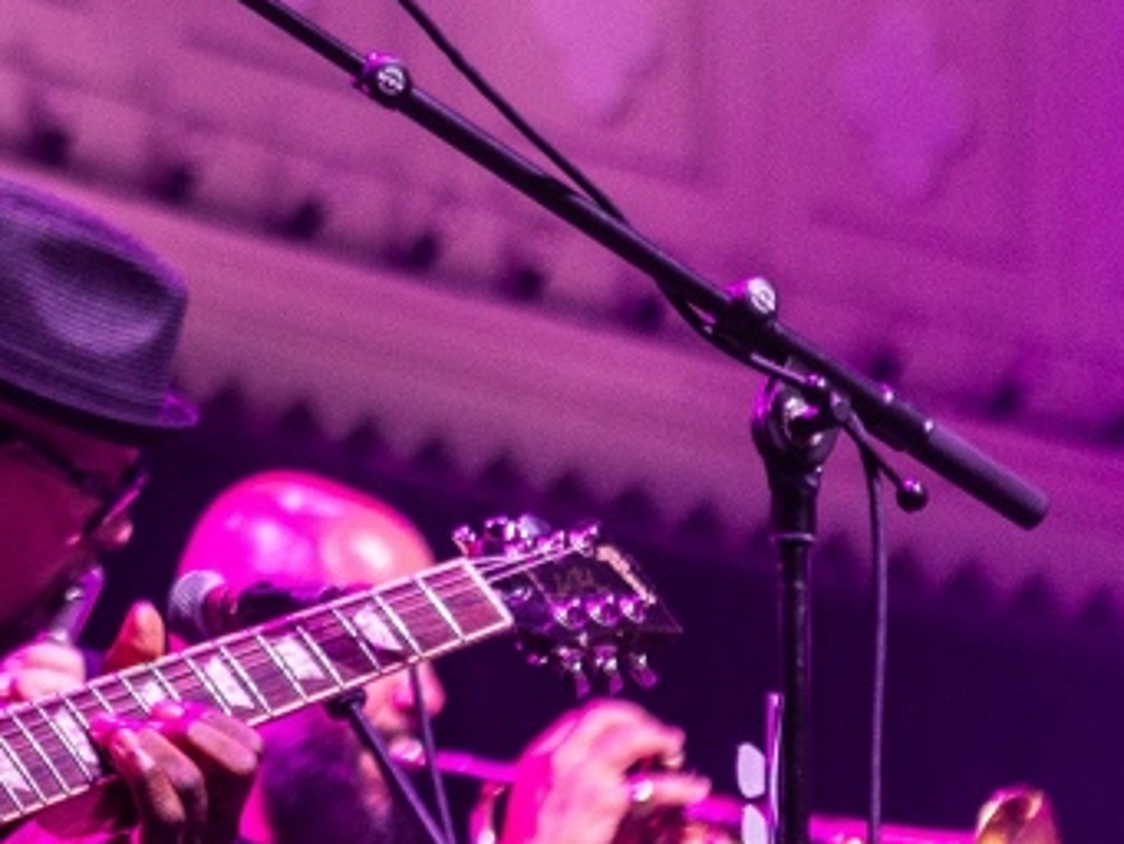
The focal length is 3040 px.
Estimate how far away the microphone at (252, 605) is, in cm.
335.5
